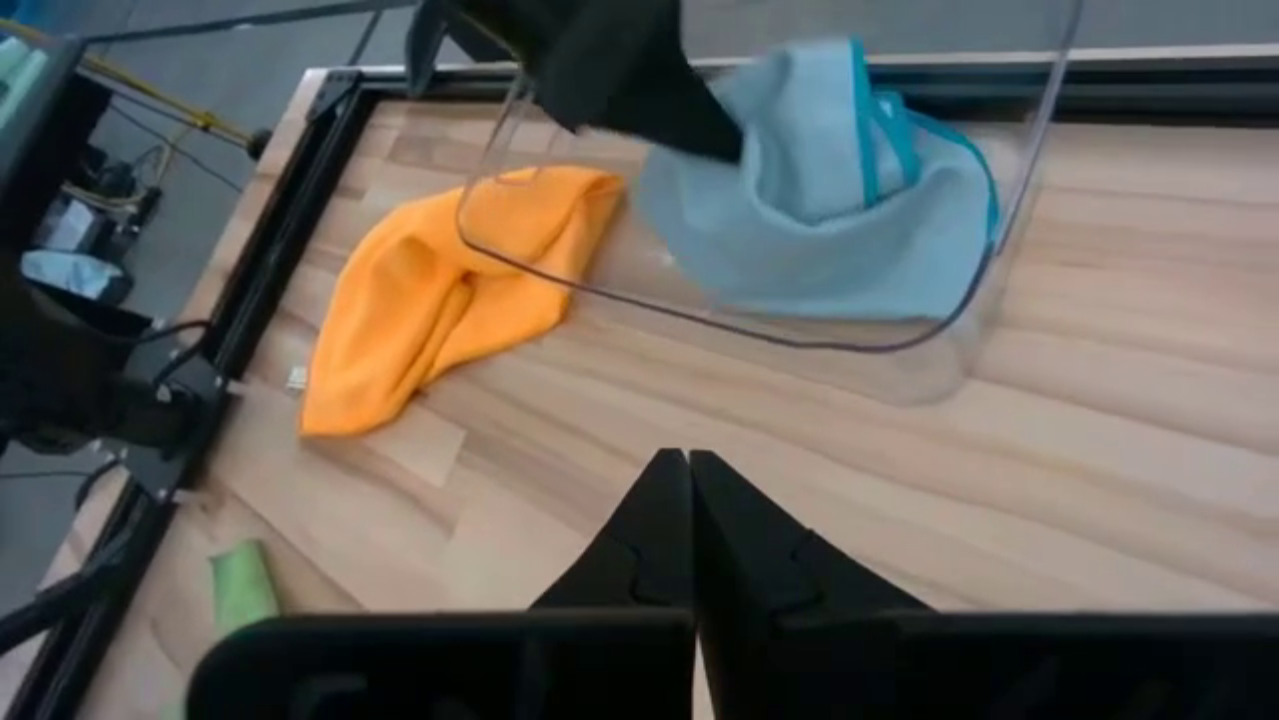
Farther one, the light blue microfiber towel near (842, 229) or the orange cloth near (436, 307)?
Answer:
the orange cloth
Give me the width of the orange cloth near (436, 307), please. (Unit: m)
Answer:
0.123 m
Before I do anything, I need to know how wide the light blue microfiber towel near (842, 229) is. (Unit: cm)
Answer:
12.4 cm
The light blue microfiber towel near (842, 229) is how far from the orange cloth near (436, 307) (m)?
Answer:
0.291 m
